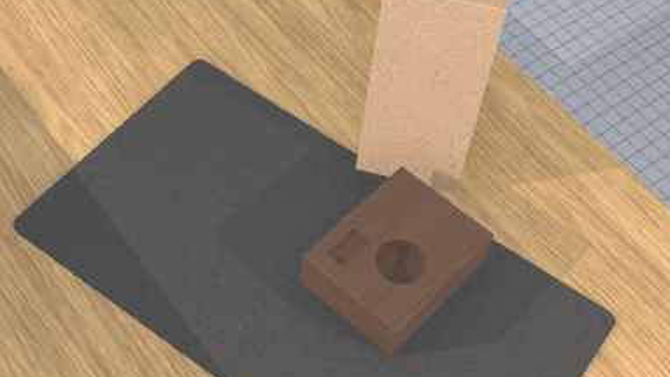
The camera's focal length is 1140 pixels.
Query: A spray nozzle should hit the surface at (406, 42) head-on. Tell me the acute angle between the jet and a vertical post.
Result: About 90°
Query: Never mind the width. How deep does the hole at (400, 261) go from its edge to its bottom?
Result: About 1.2 centimetres
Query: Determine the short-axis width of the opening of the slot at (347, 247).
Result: About 1.7 centimetres
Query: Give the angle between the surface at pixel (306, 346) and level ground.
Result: About 0°
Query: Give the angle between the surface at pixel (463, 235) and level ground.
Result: About 0°
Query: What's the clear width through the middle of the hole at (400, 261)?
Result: About 4.1 centimetres
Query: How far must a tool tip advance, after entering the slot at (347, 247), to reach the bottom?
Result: About 0.4 centimetres
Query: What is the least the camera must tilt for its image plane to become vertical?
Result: About 55°
